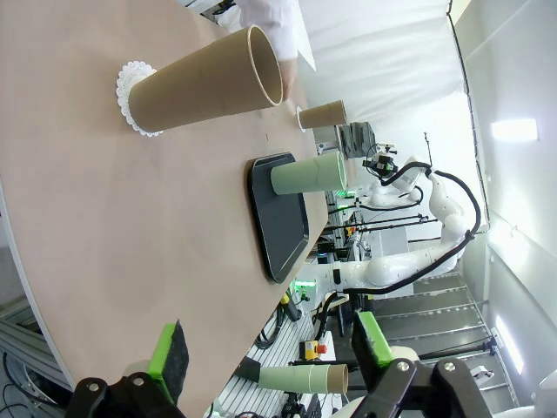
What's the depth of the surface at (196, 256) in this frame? 0.41 m.
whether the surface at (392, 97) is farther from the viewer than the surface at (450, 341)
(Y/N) N.
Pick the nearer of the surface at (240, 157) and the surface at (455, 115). The surface at (240, 157).
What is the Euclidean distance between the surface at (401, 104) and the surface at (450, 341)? 3.20 m.
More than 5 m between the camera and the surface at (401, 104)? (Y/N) N.
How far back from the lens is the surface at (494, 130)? 3.01 m.
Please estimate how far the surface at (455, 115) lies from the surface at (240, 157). 3.04 m.
